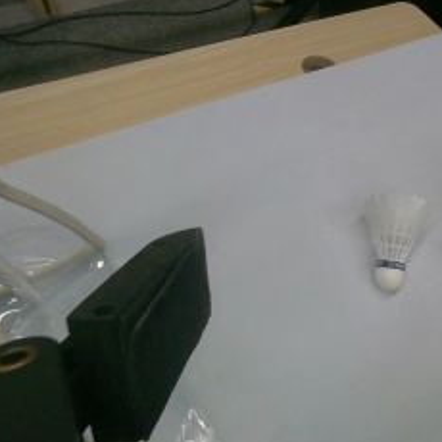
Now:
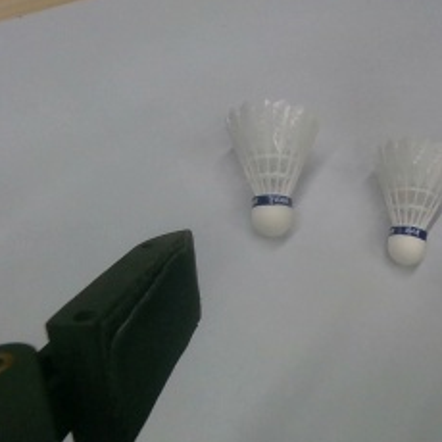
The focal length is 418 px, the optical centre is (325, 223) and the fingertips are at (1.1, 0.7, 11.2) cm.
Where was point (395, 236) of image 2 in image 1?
out of view
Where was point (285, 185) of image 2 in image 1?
[403, 254]
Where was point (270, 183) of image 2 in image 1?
[393, 252]
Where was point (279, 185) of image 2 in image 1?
[399, 254]
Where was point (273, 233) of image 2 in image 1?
[388, 288]
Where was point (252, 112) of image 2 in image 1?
[388, 200]
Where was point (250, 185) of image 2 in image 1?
[376, 249]
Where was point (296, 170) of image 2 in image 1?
[412, 244]
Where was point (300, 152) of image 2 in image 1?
[417, 232]
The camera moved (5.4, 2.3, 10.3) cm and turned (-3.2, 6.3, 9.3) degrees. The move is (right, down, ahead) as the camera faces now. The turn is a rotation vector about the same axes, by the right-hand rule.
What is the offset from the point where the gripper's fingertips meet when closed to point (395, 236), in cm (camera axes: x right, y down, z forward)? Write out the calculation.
Same point in image 1: out of view, so can't triangulate
Estimated depth ≈ 27.3 cm
Right of the camera = (x - centre x) · depth / focal length = (395 - 325) · 27.3 / 418 = 4.6 cm
Down from the camera = (y - centre y) · depth / focal length = (236 - 223) · 27.3 / 418 = 0.8 cm
From the fingertips = (right, down, depth) - fingertips = (4.6, 0.8, 27.3) - (1.1, 0.7, 11.2) = (3.5, 0.1, 16.1) cm
Between the fingers? no
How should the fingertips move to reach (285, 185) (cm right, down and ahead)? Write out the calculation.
Same point in image 1: (403, 254)
Lens distortion: small
With the camera's turn undone = (403, 254) rotated by (3.2, -6.3, -9.3) degrees = (358, 221)
Shift in x = 358 - 285 = 73 px
Pixels from centre = 358 - 325 = 33 px
Depth = (focal length · move right - pixels from centre · move ahead) / shift = (418 · 5.4 - 33 · 10.3) / 73 = (2257.2 - 339.9) / 73 = 1917.3 / 73 = 26.3 cm
Right of the camera = (x - centre x) · depth / focal length = (285 - 325) · 26.3 / 418 = -2.5 cm
Down from the camera = (y - centre y) · depth / focal length = (185 - 223) · 26.3 / 418 = -2.4 cm
From the fingertips = (right, down, depth) - fingertips = (-2.5, -2.4, 26.3) - (1.1, 0.7, 11.2) = (-3.6, -3.1, 15.1) cm
Between the fingers? no
